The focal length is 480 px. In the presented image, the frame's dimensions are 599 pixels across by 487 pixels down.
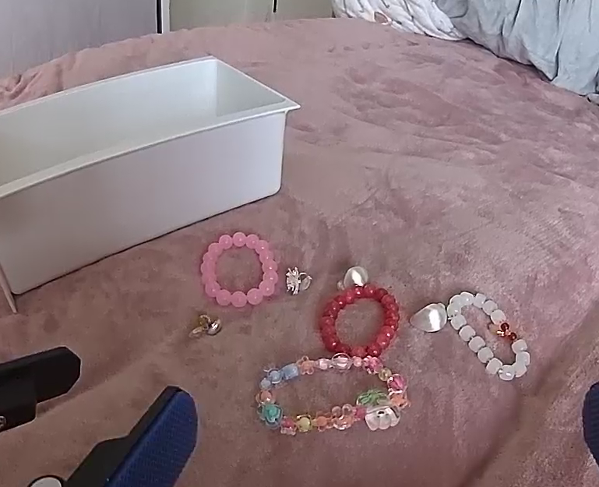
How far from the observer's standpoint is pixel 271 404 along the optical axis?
26.3 cm

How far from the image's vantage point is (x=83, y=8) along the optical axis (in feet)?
5.23

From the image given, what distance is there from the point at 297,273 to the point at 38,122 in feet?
1.03

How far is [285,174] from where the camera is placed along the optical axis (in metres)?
0.51

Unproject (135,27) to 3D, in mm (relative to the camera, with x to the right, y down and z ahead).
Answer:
(-718, -884, 1781)

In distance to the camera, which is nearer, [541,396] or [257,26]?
[541,396]

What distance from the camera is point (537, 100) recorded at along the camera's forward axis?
78.4 centimetres

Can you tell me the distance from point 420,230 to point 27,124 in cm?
40.9

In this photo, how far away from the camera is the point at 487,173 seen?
0.52 meters

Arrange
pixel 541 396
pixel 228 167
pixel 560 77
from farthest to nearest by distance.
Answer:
pixel 560 77
pixel 228 167
pixel 541 396

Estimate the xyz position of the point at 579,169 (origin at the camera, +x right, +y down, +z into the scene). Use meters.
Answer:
(0.355, -0.098, 0.534)

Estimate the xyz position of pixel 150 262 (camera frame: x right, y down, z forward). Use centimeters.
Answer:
(-12.4, 1.6, 38.5)

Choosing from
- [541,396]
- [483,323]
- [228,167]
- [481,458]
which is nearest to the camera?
[481,458]

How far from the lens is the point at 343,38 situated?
924mm

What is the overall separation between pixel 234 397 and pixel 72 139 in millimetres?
349

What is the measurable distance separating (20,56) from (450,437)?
76.14 inches

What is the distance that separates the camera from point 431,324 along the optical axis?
0.32 m

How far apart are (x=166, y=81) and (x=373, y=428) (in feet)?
1.39

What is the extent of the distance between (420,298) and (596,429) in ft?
0.84

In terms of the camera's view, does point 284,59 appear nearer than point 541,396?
No

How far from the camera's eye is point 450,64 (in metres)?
0.88

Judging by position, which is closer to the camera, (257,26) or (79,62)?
(79,62)

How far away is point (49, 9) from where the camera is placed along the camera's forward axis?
4.931 feet
